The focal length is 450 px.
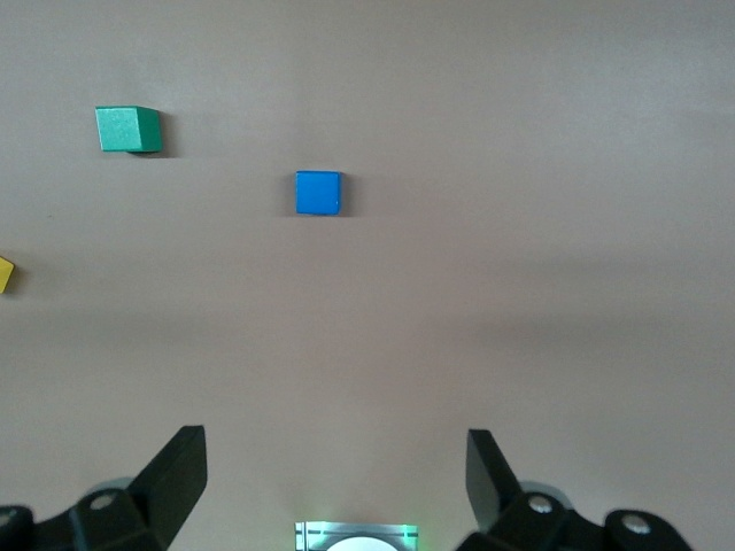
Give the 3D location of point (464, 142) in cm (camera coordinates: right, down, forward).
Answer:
(11.6, -16.6, 54.8)

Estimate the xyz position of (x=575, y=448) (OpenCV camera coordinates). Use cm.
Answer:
(30.5, 25.4, 65.5)

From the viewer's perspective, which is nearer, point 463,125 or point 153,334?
point 463,125

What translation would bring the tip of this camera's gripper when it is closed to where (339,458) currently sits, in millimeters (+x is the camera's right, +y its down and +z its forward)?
(-36, 214, 504)

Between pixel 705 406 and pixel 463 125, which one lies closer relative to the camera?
pixel 463 125

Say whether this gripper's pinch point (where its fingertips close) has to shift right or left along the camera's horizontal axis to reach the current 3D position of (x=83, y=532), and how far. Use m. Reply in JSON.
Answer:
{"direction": "left", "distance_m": 0.052}

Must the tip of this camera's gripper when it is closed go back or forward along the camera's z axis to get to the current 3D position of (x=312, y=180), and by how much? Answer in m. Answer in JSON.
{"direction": "forward", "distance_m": 0.360}

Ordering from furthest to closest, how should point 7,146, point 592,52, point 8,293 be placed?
point 8,293 → point 7,146 → point 592,52

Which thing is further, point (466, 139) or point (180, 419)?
point (180, 419)

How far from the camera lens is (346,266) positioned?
59.2cm

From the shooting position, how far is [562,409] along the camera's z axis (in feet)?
2.096

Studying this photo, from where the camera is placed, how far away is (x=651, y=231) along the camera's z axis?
0.571 meters

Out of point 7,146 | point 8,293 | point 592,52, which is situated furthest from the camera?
point 8,293

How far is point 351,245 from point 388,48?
0.241 m

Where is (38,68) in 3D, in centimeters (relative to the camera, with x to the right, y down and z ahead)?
(-40.3, -25.4, 53.5)

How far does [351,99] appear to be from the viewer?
53.8 cm

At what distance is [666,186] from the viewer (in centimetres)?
55.6

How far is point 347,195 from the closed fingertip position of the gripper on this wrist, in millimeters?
436

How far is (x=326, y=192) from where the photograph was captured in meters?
0.527

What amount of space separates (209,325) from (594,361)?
54.0 cm

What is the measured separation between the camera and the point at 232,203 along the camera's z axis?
573 millimetres

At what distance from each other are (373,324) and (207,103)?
13.86 inches

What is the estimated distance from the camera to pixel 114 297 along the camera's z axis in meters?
0.610

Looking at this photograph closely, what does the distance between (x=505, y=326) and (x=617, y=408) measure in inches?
8.33

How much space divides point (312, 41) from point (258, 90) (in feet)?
0.282

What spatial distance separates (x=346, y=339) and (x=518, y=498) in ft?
1.698

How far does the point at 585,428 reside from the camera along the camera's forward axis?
647mm
